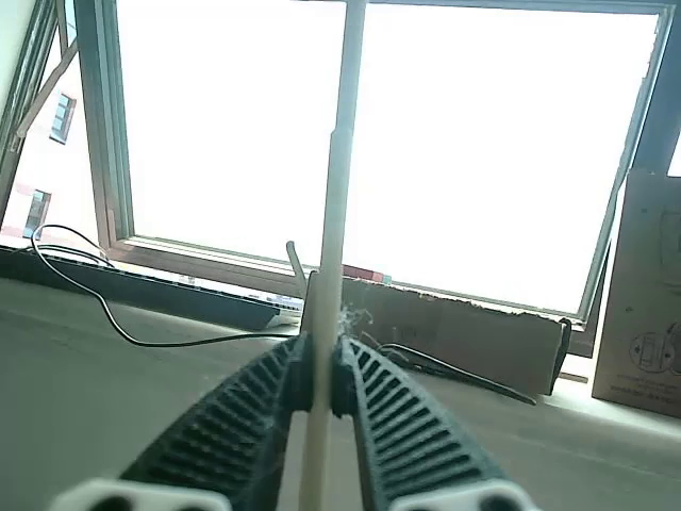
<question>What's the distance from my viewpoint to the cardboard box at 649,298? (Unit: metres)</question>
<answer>0.372 m</answer>
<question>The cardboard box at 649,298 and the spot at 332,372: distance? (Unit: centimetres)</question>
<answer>34.2 cm</answer>
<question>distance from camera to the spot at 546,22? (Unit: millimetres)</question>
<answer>594 mm</answer>
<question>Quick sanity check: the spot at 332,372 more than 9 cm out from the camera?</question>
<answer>yep</answer>
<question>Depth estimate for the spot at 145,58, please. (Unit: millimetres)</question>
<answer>760 mm</answer>
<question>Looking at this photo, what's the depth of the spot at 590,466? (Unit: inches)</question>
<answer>12.4 in</answer>
